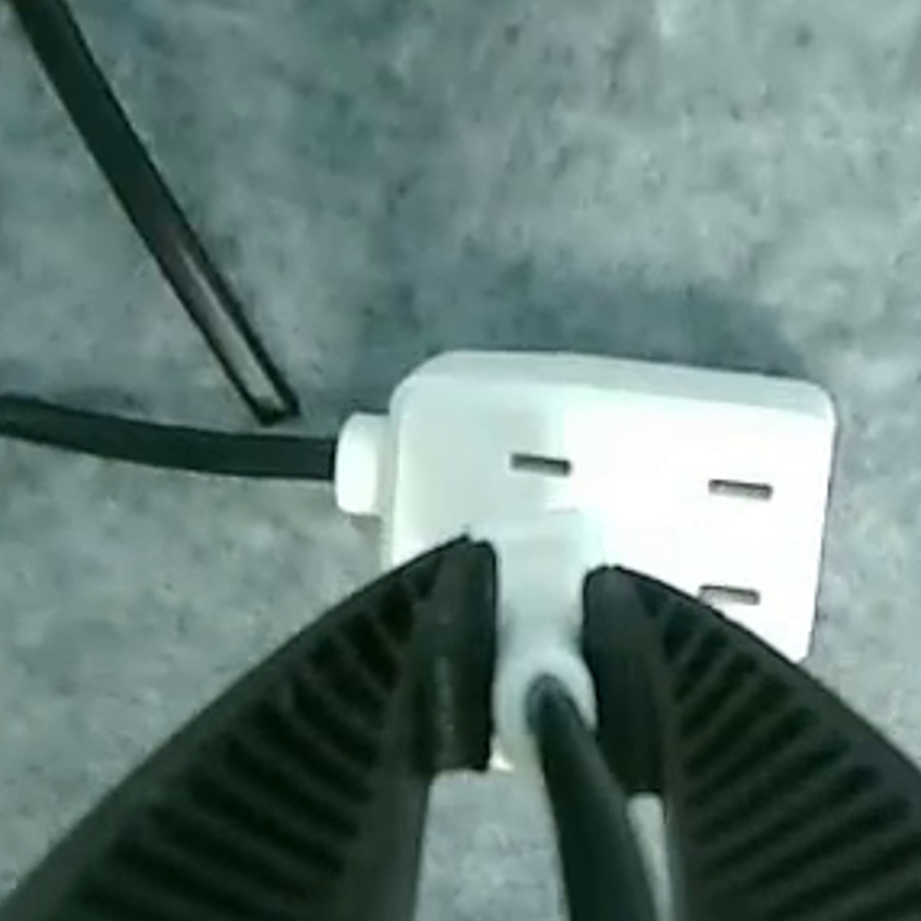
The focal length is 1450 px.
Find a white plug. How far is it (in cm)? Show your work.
Position in the image: (697, 468)
Opposite edges: (340, 459), (822, 523)
Apparent span = sqrt((822 - 340)**2 + (523 - 459)**2) = 486 px
True span ~ 5.6 cm
Depth = focal length * true span / apparent span = 1450 * 5.6 / 486 = 16.7 cm
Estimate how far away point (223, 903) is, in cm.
8.5
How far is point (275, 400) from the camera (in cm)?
17.5
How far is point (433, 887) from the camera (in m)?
0.187
